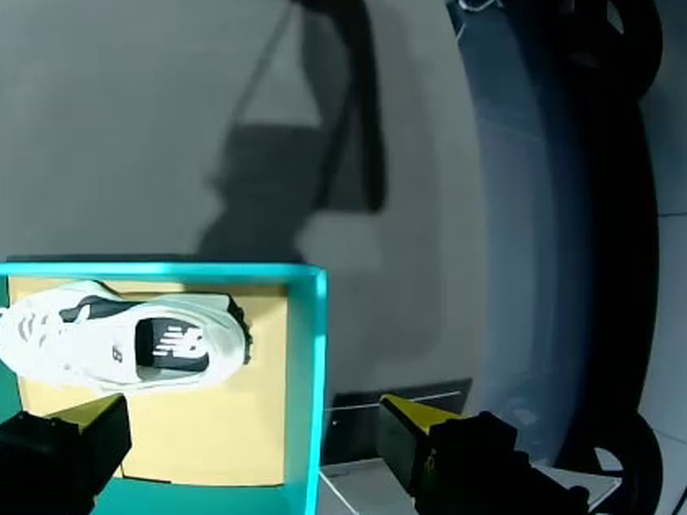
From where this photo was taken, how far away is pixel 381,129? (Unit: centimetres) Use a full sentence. The camera sees pixel 381,129 at a depth of 42.7 cm.
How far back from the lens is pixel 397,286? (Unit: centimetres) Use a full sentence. In this image, the depth of pixel 397,286 is roughly 42.7 cm.
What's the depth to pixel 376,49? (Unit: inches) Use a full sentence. Relative to the camera, pixel 376,49 sits at a depth of 17.0 in.
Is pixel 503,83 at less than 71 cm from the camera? Nope
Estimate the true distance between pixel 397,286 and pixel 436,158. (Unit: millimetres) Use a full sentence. A string stretched from pixel 397,286 to pixel 436,158 would measure 182 mm.
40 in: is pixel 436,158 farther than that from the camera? Nope
